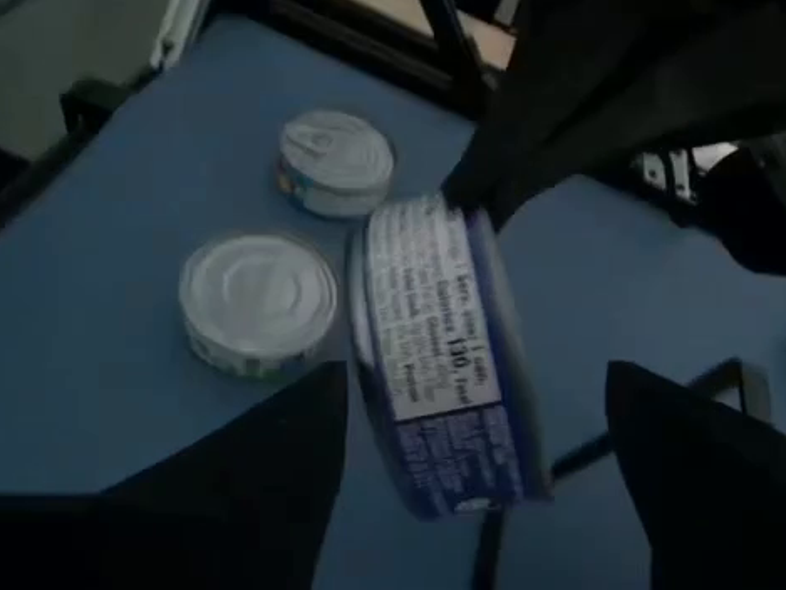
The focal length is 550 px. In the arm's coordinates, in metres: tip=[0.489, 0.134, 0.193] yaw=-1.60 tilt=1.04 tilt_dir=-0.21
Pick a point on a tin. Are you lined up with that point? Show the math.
Tin: pixel (429, 364)
Going straight down, the gripper lands at: (477, 383)
Offset right in the picture ≈ -0.010 m
Offset up in the picture ≈ 0.003 m
Picture right, in the arm's axes = (cos(yaw), sin(yaw)) = (cos(-1.60), sin(-1.60)) = (-0.029, -1.000)
Picture up, in the arm's axes = (-sin(yaw), cos(yaw)) = (1.000, -0.029)
Move = offset right * picture right + offset up * picture up = -0.010 * (-0.029, -1.000) + 0.003 * (1.000, -0.029) = (0.003, 0.010) m
Target = tip + move = (0.489, 0.134) + (0.003, 0.010) = (0.492, 0.144) m
Distance to move = sqrt(0.003^2 + 0.010^2) = 0.010 m
Lined up (within 0.02 m)? 0.010 < 0.02, so yes
